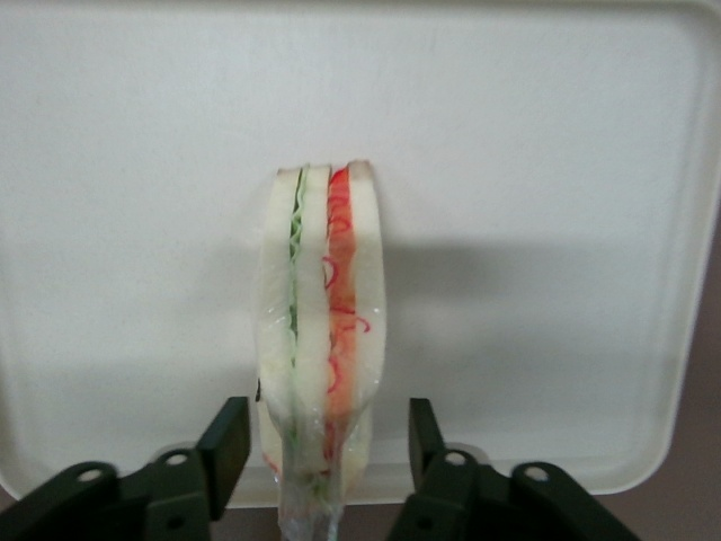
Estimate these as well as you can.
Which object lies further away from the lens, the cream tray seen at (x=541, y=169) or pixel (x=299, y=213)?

The cream tray seen at (x=541, y=169) is further.

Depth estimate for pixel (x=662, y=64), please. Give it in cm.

21.1cm.

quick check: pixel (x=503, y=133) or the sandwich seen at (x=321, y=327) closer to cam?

The sandwich seen at (x=321, y=327), by the look of it.

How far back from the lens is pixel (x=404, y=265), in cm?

Estimated at 22.9cm.

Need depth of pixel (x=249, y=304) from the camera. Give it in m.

That's 0.229m.

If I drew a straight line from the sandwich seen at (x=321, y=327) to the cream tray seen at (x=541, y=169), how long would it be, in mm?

It's about 142mm.

